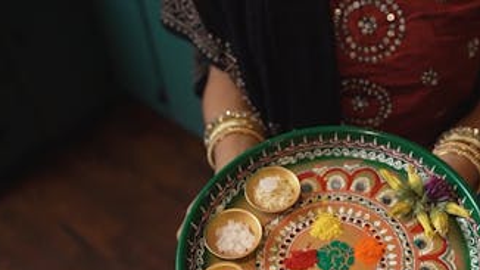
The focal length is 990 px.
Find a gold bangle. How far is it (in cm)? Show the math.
Position in the image: (231, 127)
Edges: (203, 142), (258, 118)
Size in the image = √((258 − 203)² + (142 − 118)²) = 60 px
Real size ≈ 6.9 cm
Distance from the camera = focal length × real size / size in the image = 990 × 6.9 / 60 = 113.8 cm
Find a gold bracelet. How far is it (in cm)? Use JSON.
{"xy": [477, 137], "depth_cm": 112.8}
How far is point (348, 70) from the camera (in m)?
1.085
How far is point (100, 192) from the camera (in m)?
1.947
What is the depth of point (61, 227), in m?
1.888
